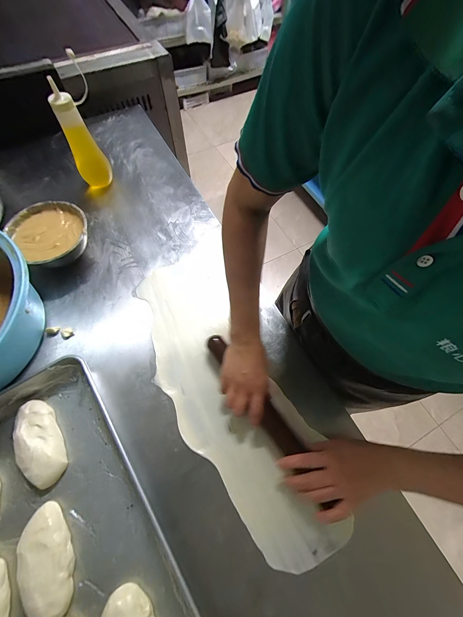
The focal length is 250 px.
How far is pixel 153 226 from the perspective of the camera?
63.4cm

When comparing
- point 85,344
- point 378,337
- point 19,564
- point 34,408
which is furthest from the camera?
point 85,344

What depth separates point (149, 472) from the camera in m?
0.404

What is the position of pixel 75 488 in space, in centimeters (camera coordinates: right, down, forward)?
(-25.2, 29.1, 40.7)

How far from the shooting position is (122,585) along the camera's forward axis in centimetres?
35.4

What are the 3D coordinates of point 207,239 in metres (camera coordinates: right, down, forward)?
(-0.060, -0.171, 0.624)

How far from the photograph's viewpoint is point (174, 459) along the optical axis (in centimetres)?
42.3

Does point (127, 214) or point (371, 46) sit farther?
point (127, 214)

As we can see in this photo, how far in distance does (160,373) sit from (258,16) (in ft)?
8.931

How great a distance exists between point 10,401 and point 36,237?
0.349m

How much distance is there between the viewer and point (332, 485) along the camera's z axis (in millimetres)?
352

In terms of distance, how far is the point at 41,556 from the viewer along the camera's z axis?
346 mm

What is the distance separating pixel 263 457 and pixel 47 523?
1.102 feet

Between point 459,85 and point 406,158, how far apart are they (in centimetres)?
3.9

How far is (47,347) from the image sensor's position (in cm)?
50.2

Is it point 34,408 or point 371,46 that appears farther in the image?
point 34,408

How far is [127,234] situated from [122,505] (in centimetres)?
55.2

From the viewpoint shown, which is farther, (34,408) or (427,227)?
(34,408)

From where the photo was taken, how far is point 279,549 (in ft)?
1.228

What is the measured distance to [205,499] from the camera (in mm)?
407

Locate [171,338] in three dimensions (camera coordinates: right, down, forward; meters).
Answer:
(-0.121, 0.059, 0.503)

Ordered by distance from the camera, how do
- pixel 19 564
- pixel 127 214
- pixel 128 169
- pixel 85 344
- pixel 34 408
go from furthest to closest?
pixel 128 169
pixel 127 214
pixel 85 344
pixel 34 408
pixel 19 564

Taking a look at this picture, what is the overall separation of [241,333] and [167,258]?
0.296 m
